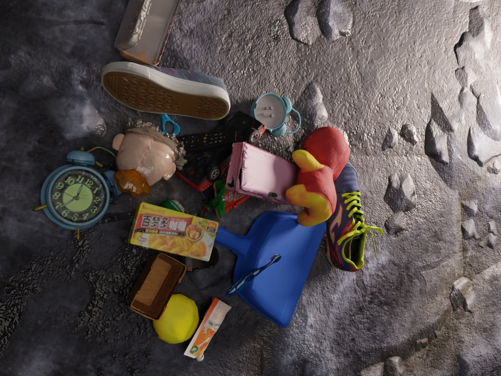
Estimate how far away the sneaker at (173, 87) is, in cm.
87.8
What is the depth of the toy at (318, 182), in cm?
98.1
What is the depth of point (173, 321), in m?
0.896
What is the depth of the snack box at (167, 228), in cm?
85.9
